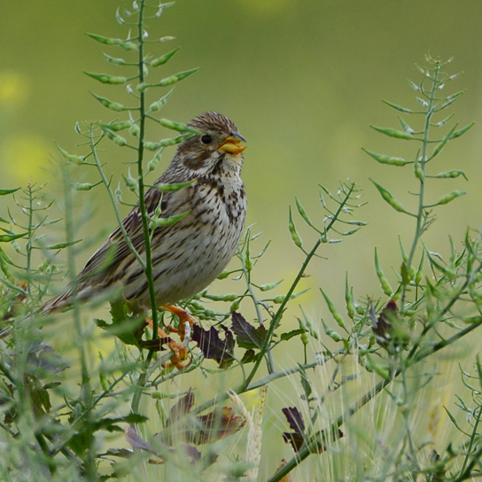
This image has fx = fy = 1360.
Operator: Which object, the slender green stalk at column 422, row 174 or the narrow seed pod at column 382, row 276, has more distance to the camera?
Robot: The narrow seed pod
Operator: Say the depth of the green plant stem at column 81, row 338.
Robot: Roughly 77.6 centimeters
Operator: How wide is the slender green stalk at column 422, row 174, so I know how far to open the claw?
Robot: Roughly 0.4 centimeters
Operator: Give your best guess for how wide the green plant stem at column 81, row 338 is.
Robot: Roughly 0.5 centimeters
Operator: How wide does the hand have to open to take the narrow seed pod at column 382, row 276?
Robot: Roughly 0.5 centimeters
